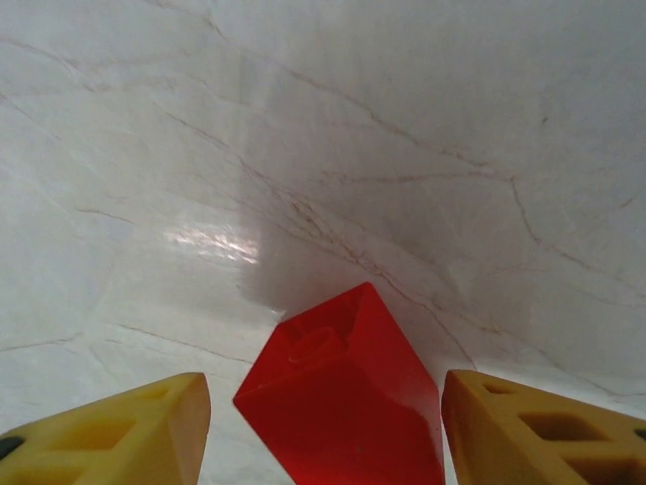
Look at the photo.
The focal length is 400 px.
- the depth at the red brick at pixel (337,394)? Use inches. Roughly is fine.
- 3 in
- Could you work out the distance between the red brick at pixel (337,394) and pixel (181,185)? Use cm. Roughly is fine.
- 7 cm
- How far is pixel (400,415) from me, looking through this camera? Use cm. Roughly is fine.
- 8 cm
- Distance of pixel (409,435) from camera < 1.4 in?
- no
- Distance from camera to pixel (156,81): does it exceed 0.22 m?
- no
